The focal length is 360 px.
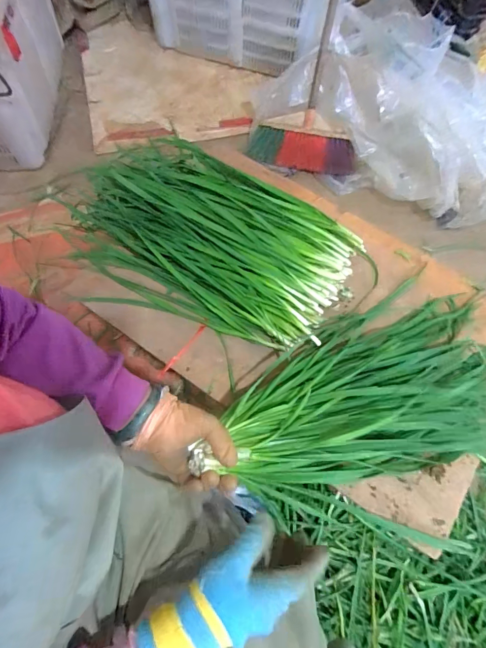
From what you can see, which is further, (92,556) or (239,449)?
(239,449)

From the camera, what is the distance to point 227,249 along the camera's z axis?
0.524 m

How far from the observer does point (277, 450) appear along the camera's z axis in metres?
0.399

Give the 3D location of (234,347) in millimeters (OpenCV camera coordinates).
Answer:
(-13, 35, 526)

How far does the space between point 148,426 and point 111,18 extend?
4.736 ft

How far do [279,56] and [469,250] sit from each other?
0.845 meters

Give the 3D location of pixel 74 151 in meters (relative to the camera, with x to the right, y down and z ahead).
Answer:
(-0.497, -0.507, 1.061)

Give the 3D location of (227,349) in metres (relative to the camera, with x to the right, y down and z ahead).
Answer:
(-0.023, 0.037, 0.526)

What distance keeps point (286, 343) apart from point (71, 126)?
1.077 metres

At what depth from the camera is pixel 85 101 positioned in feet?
3.787

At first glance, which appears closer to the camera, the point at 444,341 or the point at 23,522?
the point at 23,522

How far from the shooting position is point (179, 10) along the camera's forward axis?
1.084m

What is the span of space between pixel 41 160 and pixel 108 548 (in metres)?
1.091

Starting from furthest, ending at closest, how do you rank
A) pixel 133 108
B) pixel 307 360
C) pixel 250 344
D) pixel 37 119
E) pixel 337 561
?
1. pixel 133 108
2. pixel 37 119
3. pixel 337 561
4. pixel 250 344
5. pixel 307 360

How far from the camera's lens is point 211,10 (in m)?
1.067

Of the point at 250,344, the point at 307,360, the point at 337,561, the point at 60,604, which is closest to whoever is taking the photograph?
the point at 60,604

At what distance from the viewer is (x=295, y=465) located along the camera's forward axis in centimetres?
42.1

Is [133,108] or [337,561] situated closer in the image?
[337,561]

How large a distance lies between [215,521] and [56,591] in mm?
184

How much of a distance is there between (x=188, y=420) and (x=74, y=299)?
0.279 metres

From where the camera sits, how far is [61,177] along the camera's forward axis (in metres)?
1.048

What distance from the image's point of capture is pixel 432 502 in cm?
46.2

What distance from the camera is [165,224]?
55.2 cm
